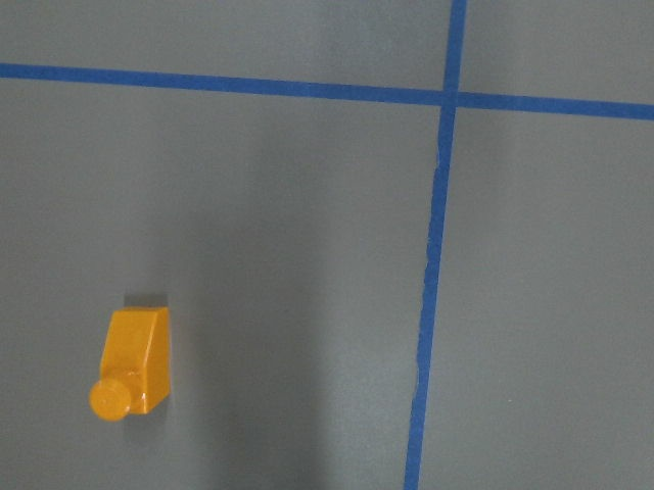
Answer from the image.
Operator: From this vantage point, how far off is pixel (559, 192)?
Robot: about 31.6cm
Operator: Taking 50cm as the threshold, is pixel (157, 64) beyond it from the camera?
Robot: no
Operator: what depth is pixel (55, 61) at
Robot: about 32.8cm
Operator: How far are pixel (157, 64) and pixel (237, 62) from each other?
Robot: about 5.5cm
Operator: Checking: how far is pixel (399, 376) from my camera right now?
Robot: about 33.0cm
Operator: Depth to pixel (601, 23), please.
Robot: about 30.8cm
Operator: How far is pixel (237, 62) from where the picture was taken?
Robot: about 32.2cm
